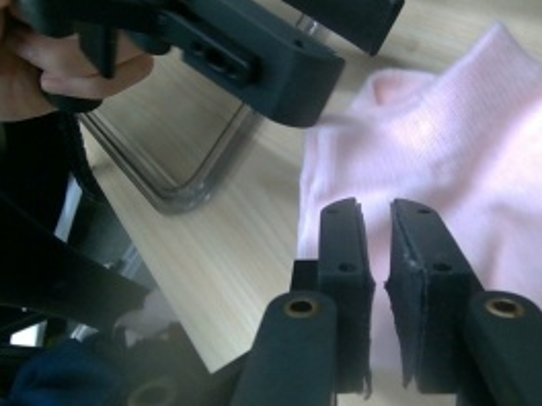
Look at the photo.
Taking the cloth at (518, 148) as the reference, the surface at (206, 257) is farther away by 0.091m.
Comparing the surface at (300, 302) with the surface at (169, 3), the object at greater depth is the surface at (169, 3).
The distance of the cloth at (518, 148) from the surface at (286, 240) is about 0.093m.
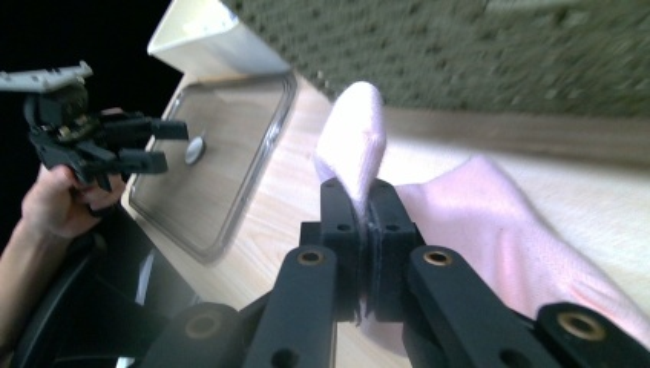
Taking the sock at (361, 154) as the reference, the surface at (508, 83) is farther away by 0.034m.
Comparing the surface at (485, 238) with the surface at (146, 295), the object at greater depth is the surface at (146, 295).
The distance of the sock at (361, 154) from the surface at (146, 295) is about 1.727m.
